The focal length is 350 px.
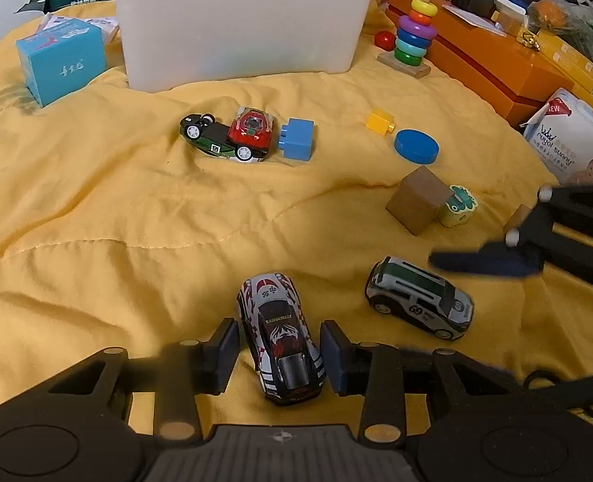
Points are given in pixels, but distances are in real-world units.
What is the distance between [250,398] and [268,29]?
295 mm

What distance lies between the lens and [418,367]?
3.61 inches

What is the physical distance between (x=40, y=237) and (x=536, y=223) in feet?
0.856

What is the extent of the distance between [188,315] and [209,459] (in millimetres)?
116

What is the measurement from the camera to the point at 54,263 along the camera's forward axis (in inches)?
6.19

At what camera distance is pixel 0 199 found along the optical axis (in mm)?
172

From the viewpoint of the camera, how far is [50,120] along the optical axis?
0.753 ft

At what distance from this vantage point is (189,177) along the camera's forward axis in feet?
0.700

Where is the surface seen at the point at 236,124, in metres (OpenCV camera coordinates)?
(-0.039, -0.078, 0.220)

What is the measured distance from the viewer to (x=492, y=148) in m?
0.299

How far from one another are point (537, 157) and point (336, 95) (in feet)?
0.738

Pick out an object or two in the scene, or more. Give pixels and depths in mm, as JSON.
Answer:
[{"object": "yellow cloth", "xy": [70, 222], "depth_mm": 176}, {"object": "blue brick", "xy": [298, 139], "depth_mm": 240}, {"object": "orange case", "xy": [489, 59], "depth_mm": 342}, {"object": "yellow brick", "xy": [380, 122], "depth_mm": 279}, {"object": "blue disc", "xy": [417, 146], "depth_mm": 270}, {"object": "white race car", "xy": [279, 341], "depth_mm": 140}]

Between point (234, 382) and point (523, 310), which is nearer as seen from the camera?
point (234, 382)

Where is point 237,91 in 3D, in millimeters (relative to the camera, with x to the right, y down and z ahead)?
(-50, -130, 278)

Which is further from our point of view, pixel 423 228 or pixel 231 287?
pixel 423 228

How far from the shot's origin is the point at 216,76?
0.966ft

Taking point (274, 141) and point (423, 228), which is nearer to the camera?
point (423, 228)

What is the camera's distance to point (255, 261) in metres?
0.186
